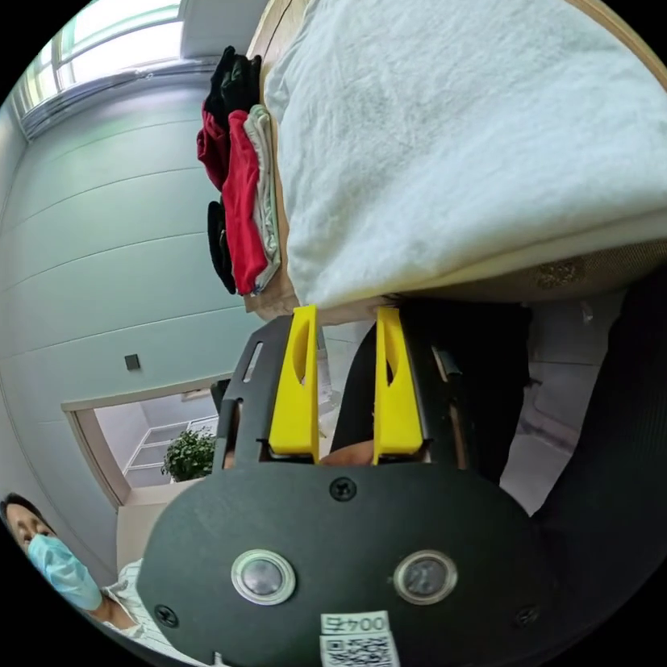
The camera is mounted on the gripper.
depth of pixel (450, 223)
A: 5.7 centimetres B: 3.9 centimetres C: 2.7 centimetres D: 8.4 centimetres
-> D
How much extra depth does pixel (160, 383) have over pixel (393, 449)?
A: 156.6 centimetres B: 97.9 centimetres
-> A
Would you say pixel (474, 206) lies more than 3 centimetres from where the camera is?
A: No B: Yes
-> B
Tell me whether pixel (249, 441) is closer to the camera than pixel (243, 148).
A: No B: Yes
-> B
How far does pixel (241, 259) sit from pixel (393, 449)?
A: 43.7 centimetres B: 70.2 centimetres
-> B
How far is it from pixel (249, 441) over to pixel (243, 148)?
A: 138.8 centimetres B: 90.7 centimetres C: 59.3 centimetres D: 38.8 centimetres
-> C
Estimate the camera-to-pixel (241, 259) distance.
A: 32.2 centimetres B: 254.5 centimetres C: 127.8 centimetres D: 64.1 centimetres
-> D
